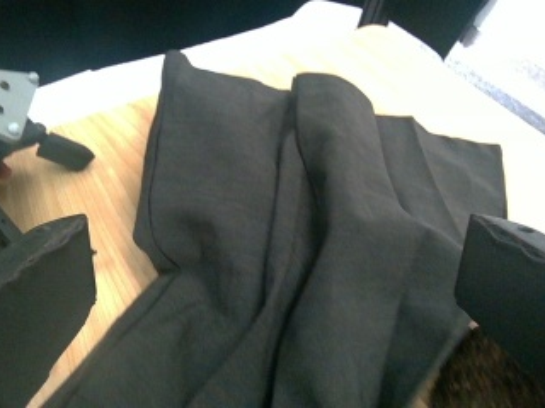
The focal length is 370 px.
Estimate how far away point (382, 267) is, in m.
0.19
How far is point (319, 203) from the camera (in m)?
0.21
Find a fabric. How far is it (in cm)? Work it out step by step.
Position in the image: (309, 201)
Edges: (137, 222), (462, 333)
Size in the image = sqrt((462 - 137)^2 + (333 - 222)^2) = 343 px
Real size ≈ 18.9 cm
Distance = focal length * real size / size in the image = 370 * 18.9 / 343 = 20.4 cm
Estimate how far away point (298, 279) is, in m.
0.19
